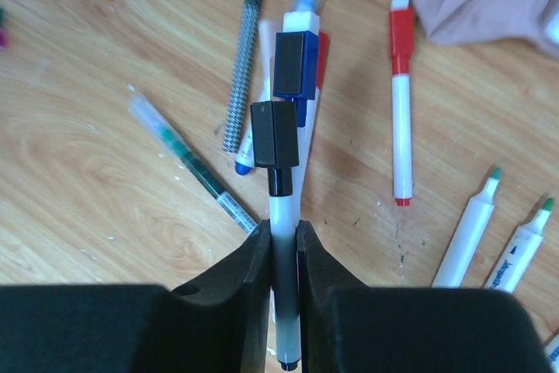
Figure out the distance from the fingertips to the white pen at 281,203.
Looks like 3.2 centimetres.
